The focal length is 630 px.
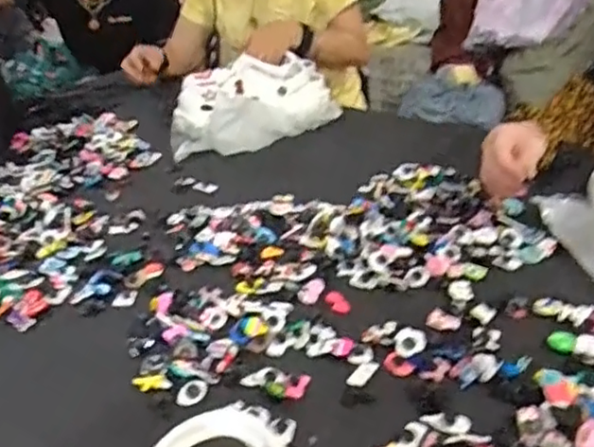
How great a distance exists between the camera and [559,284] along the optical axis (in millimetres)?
654

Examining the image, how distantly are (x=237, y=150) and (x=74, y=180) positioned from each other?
0.852ft

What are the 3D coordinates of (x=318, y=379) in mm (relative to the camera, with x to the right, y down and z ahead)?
(19, 138, 559)

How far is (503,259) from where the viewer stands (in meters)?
0.694

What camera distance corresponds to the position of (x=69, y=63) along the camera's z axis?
69.31 inches

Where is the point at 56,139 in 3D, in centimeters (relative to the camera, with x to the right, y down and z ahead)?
(-40.4, -14.0, 105.5)

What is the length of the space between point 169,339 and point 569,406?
357 mm

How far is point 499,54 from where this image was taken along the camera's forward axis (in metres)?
2.593

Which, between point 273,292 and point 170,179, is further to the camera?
point 170,179

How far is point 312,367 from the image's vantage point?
573mm

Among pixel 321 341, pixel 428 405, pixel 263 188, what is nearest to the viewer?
pixel 428 405

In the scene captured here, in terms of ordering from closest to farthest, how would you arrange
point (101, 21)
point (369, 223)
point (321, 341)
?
point (321, 341) < point (369, 223) < point (101, 21)

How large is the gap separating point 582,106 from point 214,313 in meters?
0.635

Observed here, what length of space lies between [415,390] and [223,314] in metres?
0.212

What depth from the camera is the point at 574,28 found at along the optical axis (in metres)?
2.527

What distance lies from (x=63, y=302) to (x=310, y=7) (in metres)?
0.872

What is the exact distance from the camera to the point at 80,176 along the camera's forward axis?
3.230 ft

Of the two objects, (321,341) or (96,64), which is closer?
(321,341)

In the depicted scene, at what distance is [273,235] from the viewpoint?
77.7cm

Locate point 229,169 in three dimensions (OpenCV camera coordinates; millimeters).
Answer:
(-112, -90, 1038)

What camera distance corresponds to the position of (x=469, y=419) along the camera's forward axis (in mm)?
497

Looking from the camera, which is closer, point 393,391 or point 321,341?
point 393,391

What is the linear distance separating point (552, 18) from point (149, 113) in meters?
1.854
